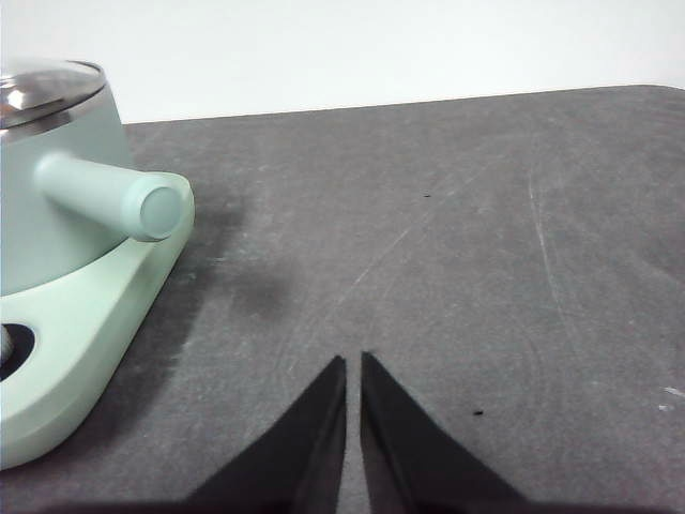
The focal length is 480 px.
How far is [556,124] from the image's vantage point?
58.3 centimetres

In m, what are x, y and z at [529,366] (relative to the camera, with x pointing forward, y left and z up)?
(0.271, -0.100, -0.062)

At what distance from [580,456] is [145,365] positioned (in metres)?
0.241

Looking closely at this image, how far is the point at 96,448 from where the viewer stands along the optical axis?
246 mm

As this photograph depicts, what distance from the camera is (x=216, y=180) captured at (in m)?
0.512

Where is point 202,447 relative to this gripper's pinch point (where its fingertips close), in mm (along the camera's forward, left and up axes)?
(120, 75, -67)

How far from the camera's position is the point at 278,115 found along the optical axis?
689 mm

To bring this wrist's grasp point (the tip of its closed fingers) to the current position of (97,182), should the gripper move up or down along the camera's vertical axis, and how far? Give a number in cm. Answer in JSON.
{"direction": "up", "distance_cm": 6.4}

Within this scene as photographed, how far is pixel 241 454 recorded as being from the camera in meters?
0.078

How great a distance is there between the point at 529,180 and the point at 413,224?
0.137 m

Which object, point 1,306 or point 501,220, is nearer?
point 1,306

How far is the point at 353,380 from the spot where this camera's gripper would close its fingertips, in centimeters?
15.4

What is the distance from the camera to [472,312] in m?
0.313

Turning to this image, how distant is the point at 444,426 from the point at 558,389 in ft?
0.219

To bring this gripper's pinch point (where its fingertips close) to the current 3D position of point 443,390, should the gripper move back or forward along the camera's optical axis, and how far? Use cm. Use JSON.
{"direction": "forward", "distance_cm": 13.8}

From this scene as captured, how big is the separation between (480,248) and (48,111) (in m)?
0.292

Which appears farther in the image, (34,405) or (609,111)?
(609,111)

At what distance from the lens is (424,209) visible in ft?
1.409

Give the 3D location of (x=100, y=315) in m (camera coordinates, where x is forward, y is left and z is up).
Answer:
(0.248, 0.128, -0.031)

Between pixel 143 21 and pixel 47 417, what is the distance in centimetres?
58.5

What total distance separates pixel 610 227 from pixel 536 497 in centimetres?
25.0

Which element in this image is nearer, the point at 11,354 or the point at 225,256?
the point at 11,354

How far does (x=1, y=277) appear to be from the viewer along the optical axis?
0.262 metres

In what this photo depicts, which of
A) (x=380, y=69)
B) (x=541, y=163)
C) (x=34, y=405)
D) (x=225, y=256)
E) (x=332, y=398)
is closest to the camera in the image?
(x=332, y=398)

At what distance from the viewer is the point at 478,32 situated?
64.2 centimetres

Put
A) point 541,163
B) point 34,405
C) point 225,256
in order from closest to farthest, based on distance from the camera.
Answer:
point 34,405 → point 225,256 → point 541,163

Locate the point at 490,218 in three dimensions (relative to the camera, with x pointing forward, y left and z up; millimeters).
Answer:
(409, -118, 31)
